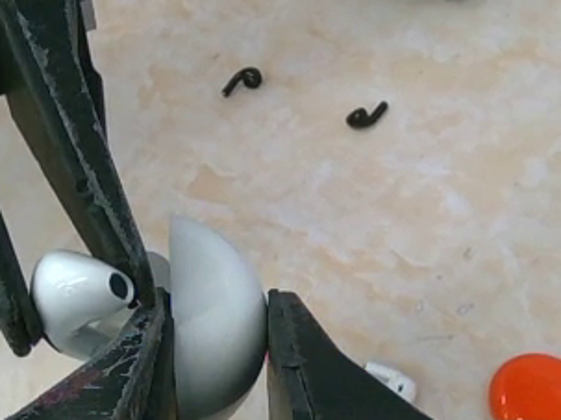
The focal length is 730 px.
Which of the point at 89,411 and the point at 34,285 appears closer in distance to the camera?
the point at 89,411

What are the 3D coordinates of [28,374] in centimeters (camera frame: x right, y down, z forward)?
(-15.0, 9.8, 42.6)

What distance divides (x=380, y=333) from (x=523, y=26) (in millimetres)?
283

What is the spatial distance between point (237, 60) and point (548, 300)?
0.301 meters

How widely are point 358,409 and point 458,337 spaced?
33.5cm

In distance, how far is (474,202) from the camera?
460 millimetres

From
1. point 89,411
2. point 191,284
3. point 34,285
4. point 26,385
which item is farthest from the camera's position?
point 26,385

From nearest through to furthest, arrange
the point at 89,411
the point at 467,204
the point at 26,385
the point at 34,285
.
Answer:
the point at 89,411 < the point at 34,285 < the point at 26,385 < the point at 467,204

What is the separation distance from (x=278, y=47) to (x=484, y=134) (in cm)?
18.1

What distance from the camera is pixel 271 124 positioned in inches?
20.73

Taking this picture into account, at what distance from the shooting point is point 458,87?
525mm

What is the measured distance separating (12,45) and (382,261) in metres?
0.343

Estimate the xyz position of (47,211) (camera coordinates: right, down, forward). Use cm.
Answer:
(-16.5, 0.1, 50.5)

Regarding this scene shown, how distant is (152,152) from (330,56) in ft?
0.516

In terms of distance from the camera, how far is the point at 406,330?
0.412 m

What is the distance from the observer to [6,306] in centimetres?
11.4

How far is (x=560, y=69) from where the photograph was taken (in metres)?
0.523

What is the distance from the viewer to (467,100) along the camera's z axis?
1.692 feet

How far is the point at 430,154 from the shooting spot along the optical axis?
490 mm

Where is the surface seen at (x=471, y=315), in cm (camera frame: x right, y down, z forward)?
(10.7, 5.9, 41.3)

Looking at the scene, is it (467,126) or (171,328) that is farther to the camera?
(467,126)

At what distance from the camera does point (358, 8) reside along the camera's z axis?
59.6 cm
